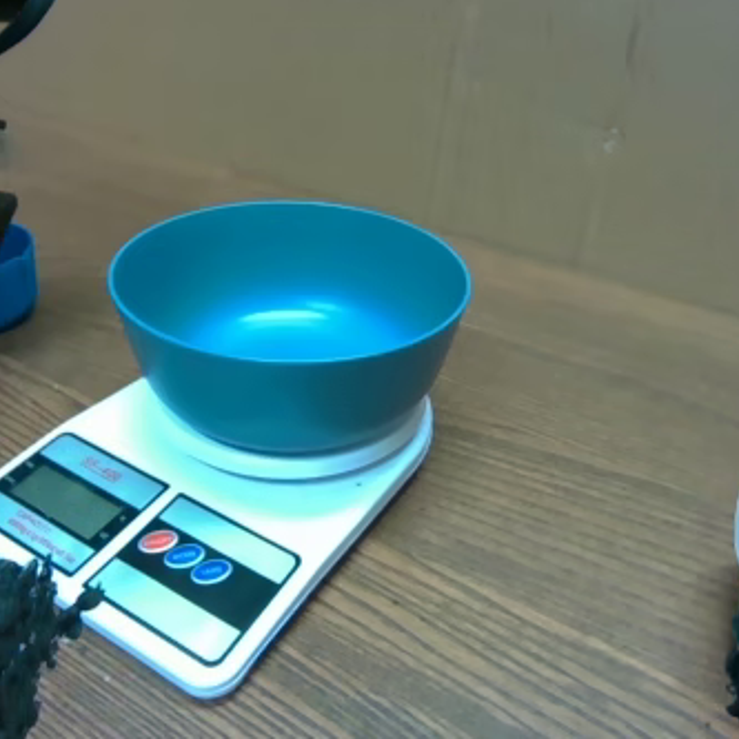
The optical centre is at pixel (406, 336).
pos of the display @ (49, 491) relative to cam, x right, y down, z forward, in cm (-15.7, 6.8, 31.6)
